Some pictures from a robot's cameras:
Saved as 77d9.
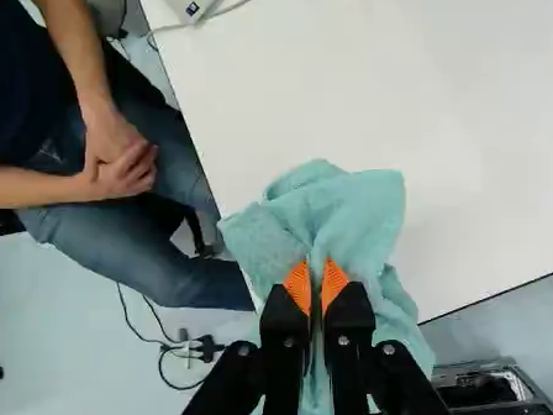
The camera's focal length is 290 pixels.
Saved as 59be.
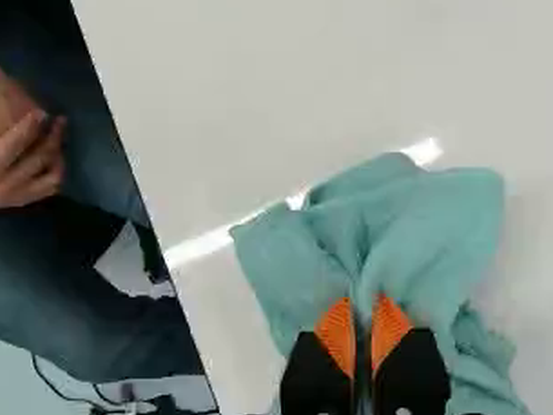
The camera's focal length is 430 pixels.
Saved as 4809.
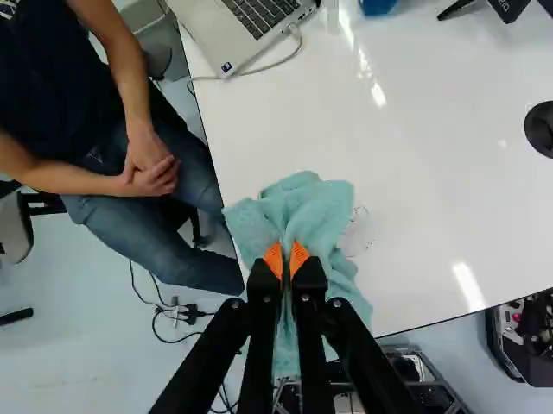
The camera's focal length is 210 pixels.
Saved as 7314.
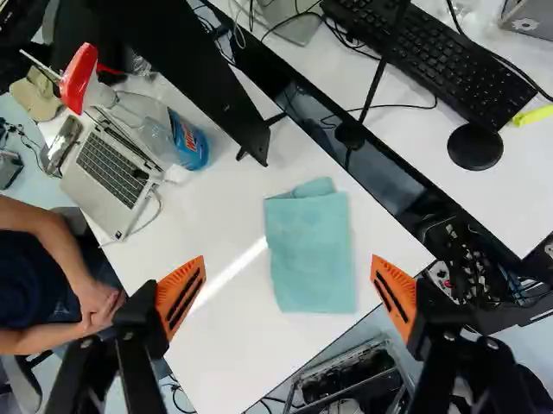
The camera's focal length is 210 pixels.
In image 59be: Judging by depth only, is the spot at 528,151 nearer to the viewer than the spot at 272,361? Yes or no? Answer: Yes.
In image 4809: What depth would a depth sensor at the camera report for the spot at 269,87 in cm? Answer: 38.4
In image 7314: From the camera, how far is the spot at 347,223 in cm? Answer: 40.2
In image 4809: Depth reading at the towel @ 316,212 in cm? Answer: 17.7
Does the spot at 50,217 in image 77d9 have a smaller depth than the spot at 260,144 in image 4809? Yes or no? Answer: No.
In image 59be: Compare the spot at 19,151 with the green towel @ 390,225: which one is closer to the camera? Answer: green towel @ 390,225
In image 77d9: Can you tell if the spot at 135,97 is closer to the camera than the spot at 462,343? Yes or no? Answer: Yes.
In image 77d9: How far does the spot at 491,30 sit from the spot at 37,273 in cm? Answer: 222.3
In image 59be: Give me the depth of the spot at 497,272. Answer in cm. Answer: 24.6
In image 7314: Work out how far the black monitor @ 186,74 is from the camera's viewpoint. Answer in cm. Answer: 20.0
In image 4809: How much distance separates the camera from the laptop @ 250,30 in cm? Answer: 39.9
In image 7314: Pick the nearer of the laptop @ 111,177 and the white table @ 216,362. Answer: white table
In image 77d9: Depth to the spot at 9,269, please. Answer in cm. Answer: 189.0
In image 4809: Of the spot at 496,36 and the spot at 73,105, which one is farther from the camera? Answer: spot at 73,105
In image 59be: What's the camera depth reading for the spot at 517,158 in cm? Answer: 24.8
